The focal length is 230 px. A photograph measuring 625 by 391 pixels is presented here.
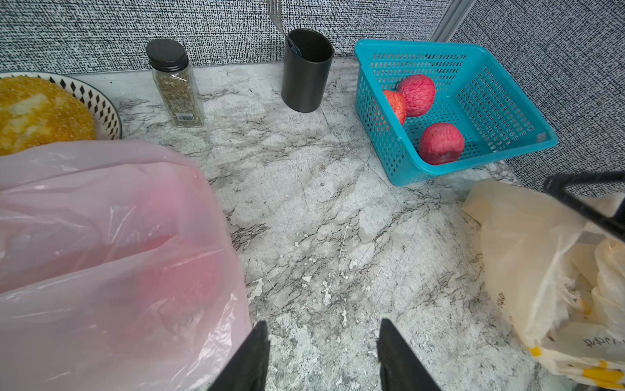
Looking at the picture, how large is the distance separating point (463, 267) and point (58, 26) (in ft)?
2.282

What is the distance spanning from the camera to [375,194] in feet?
1.253

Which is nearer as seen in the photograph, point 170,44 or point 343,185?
point 170,44

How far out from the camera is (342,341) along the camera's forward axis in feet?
0.908

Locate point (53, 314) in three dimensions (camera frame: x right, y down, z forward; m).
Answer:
(-0.155, 0.066, 0.139)

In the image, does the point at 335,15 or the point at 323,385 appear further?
the point at 335,15

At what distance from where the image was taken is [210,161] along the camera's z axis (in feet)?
1.126

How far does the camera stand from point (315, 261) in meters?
0.312

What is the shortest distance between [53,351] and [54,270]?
0.045 meters

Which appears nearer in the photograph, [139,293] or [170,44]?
[139,293]

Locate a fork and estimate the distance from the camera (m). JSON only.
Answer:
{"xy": [275, 10], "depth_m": 0.431}

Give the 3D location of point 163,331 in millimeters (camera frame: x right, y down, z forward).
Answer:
(-112, 96, 171)

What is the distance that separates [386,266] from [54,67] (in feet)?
1.904

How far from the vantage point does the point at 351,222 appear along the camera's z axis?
0.350 metres

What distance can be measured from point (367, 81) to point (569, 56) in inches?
17.25

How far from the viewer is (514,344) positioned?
1.055ft

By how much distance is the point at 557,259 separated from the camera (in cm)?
23.1

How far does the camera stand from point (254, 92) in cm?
42.1
